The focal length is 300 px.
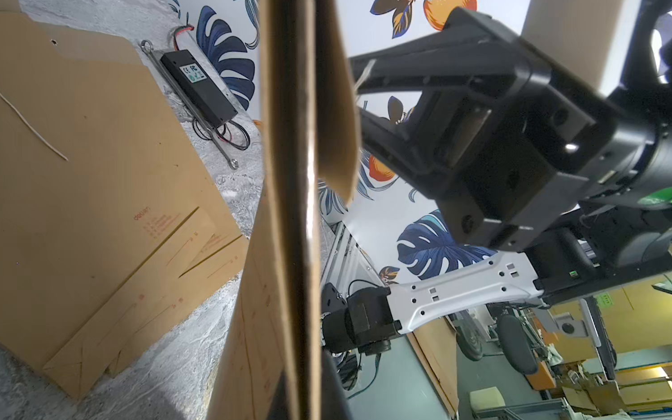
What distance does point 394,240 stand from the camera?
2.613 ft

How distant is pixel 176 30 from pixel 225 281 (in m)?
0.468

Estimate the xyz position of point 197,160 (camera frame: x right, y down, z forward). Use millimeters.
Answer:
(-223, -74, 463)

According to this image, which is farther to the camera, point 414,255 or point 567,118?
point 414,255

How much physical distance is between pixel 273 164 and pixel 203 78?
0.567m

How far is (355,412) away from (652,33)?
57.5 cm

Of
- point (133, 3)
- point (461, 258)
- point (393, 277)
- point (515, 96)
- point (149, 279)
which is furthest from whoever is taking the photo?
point (393, 277)

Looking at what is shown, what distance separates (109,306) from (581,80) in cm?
39.0

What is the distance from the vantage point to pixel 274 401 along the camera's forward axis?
67 mm

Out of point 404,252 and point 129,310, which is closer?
point 129,310

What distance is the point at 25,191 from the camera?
0.265 m

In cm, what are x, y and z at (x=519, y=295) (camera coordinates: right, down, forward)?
(25.0, 11.0, 44.1)

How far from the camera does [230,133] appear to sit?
1.855 ft

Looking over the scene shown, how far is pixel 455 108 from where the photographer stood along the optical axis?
0.141 m

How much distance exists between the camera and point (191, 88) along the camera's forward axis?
497 millimetres

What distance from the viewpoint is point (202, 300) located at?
0.378m

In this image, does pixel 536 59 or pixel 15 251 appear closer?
pixel 536 59

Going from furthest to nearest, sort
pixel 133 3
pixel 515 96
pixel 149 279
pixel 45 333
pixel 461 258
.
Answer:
pixel 461 258
pixel 133 3
pixel 149 279
pixel 45 333
pixel 515 96

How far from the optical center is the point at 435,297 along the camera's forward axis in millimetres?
474

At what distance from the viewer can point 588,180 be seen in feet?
0.471

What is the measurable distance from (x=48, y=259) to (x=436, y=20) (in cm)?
65.6

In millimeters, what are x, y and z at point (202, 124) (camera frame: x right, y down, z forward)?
(-238, -141, 509)

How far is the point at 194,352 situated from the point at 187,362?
0.012 metres
